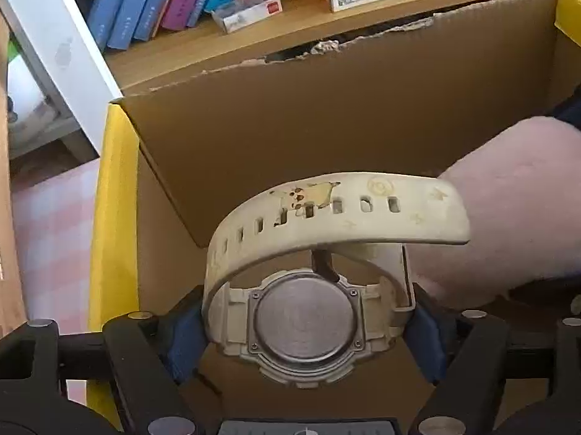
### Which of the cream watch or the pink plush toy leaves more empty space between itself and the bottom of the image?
The pink plush toy

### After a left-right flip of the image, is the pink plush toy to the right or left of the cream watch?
Left

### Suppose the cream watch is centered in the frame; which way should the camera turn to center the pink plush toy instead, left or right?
Right

